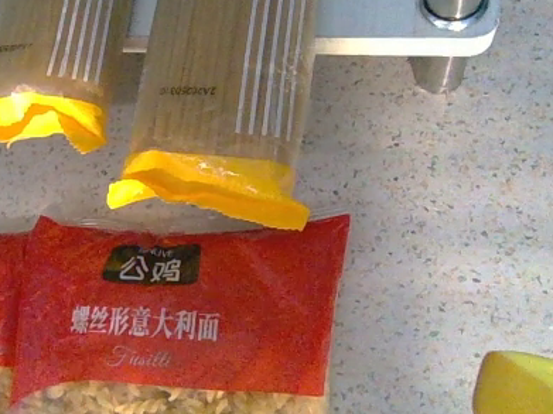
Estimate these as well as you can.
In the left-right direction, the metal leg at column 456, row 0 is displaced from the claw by 0.109 meters to the right.
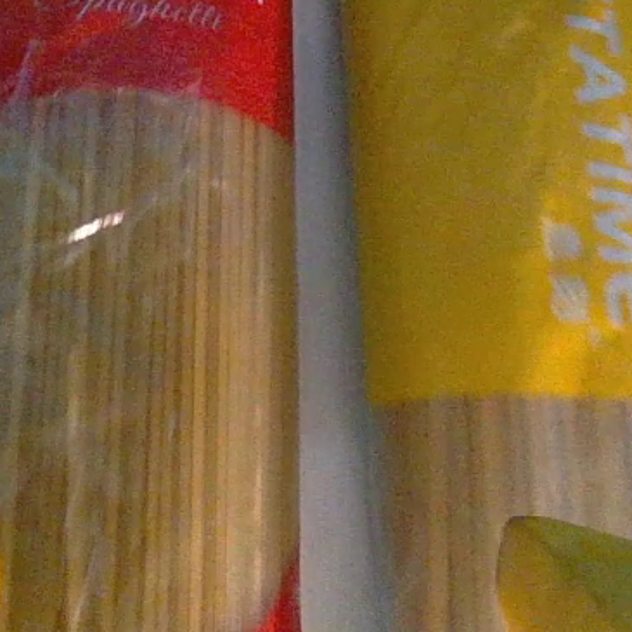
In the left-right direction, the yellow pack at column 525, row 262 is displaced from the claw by 0.059 meters to the right.
